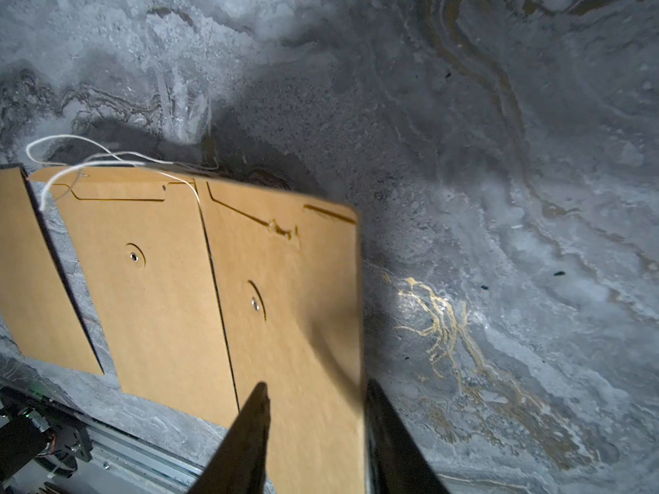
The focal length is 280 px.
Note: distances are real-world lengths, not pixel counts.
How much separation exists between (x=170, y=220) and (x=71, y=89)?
12.6 cm

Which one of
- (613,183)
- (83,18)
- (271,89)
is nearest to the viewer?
(613,183)

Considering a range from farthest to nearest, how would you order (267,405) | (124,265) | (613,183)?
(124,265)
(613,183)
(267,405)

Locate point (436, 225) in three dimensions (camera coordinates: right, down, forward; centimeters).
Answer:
(6.1, -1.2, 16.2)

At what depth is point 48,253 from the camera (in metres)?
0.282

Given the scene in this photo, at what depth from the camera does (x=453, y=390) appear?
0.635 ft

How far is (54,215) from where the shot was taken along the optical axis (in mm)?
268

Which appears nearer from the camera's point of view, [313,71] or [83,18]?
[313,71]

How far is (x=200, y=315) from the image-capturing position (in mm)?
245

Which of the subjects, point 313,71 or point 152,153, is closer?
point 313,71

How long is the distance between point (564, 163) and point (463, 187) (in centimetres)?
4.3

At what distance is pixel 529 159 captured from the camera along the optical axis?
0.139 m

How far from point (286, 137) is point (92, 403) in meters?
0.450

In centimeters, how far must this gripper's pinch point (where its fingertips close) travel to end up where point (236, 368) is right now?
18.2

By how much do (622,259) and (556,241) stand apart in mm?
29

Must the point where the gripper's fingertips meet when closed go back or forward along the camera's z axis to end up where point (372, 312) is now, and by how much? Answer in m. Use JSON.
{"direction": "forward", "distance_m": 0.098}

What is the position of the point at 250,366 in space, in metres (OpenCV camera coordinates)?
(-0.065, 0.091, 0.225)

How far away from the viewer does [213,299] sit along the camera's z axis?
0.234 meters

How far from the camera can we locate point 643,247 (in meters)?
0.138

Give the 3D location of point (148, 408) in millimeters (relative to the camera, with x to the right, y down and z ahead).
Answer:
(-220, 183, 329)

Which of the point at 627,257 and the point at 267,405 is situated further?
the point at 627,257

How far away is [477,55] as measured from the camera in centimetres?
13.2

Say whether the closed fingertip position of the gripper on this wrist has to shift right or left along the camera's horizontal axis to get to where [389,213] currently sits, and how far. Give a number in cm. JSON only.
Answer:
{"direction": "right", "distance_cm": 3.9}

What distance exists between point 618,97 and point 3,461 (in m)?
0.704

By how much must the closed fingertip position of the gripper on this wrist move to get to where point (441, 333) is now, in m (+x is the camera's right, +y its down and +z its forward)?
(0.076, 0.003, 0.087)

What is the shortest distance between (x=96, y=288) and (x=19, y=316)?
0.181 meters

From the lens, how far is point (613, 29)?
117 mm
